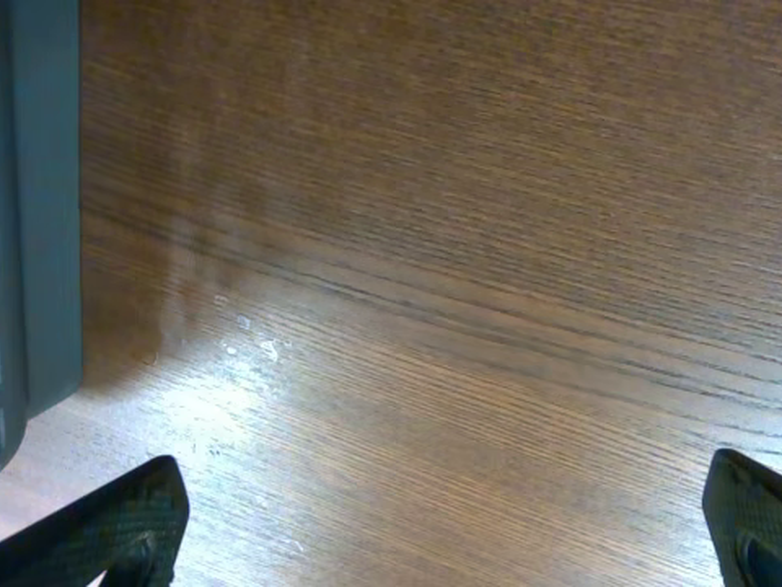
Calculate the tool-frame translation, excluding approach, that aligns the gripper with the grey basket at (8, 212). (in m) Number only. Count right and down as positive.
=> -0.145, -0.020
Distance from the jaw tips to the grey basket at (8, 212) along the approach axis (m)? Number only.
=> 0.096
